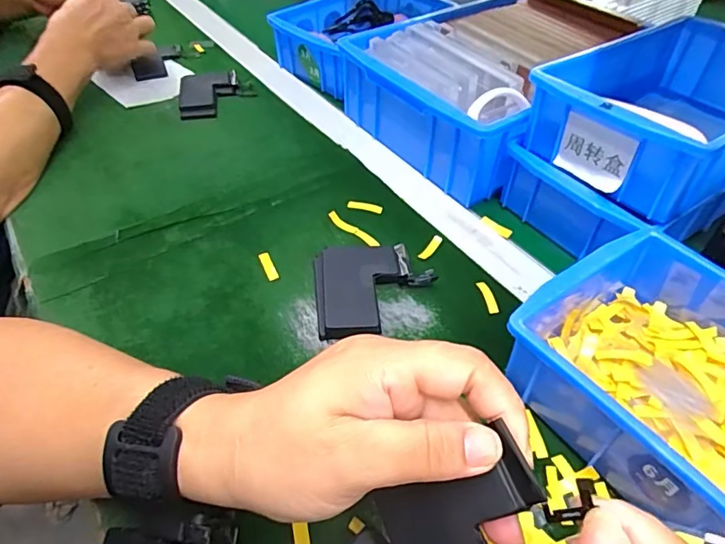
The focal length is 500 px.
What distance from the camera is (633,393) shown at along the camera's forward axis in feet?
0.951

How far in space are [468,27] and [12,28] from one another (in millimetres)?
637

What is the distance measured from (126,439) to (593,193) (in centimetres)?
32.4

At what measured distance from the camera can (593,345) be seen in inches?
11.94

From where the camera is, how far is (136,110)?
550 mm

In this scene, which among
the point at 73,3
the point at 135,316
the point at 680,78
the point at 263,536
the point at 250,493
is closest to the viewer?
the point at 250,493

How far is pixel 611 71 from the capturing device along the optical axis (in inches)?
16.35

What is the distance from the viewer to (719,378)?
29.2cm

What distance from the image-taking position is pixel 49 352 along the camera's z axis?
0.244 meters

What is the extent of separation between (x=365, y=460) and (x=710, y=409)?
0.218 metres

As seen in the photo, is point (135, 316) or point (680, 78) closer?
point (135, 316)

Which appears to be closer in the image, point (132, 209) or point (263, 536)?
point (263, 536)

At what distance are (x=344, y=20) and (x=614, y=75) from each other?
35.7 cm

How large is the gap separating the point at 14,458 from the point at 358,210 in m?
0.297

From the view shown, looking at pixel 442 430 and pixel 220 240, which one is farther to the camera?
pixel 220 240

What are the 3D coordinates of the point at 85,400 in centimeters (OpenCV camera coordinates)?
(-12.3, 5.7, 21.7)

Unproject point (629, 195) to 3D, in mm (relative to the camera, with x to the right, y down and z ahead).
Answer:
(177, -51, 341)

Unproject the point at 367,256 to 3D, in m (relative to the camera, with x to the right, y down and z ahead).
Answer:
(0.004, -0.012, 0.377)

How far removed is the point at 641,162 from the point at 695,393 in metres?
0.141

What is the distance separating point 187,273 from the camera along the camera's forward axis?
1.237 feet

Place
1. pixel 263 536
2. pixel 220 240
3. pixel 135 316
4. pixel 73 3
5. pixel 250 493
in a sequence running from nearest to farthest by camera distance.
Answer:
pixel 250 493 → pixel 263 536 → pixel 135 316 → pixel 220 240 → pixel 73 3

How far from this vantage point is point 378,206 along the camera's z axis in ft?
1.422

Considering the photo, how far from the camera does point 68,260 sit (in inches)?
14.98
